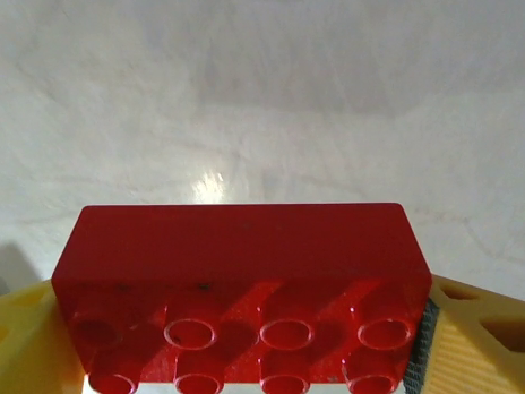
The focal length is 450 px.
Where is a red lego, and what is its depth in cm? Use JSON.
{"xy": [285, 298], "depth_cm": 7.3}
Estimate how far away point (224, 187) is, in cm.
15.1
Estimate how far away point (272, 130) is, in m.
0.14
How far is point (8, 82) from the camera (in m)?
0.14
